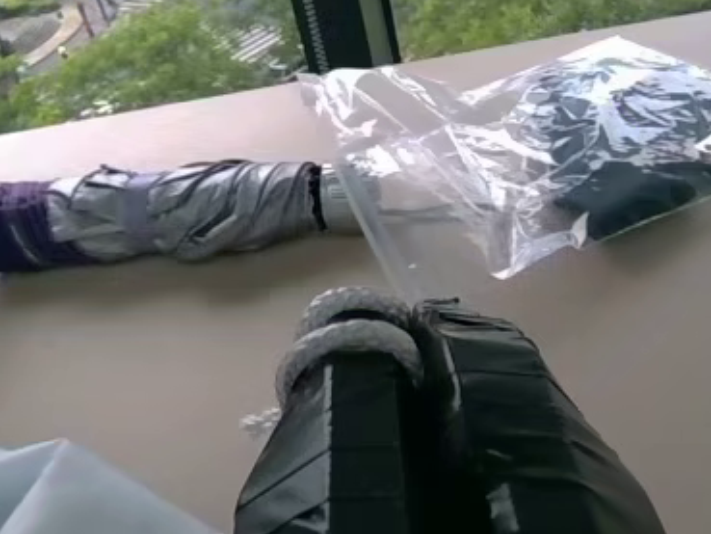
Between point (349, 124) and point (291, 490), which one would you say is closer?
point (291, 490)

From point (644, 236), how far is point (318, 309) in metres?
0.25

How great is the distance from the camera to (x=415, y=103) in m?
0.36

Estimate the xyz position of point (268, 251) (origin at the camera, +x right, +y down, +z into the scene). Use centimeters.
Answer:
(-4.1, -0.7, 35.5)

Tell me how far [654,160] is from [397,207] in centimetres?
10.5

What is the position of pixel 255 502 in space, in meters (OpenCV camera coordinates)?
(-0.009, 0.021, 0.068)

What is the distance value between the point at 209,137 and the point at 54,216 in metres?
0.13

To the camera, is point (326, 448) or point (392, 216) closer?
point (326, 448)

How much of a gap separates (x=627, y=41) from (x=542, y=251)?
177 mm

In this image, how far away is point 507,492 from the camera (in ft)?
0.21

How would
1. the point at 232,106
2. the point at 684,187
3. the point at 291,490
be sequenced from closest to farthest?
the point at 291,490 < the point at 684,187 < the point at 232,106

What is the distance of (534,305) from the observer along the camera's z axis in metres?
0.29

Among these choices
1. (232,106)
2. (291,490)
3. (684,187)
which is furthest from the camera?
(232,106)

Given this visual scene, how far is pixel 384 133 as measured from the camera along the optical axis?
1.138 ft

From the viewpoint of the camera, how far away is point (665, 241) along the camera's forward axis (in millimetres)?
304

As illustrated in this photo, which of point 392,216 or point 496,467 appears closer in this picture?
point 496,467

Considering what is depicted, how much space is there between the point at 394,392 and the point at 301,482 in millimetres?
14

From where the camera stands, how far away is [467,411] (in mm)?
72

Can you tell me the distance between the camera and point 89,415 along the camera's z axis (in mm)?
301

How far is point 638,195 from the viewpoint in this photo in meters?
0.30

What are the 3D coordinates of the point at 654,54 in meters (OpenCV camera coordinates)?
(0.147, -0.105, 0.381)

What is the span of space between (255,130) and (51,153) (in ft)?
0.53

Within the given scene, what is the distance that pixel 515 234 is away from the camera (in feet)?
0.98
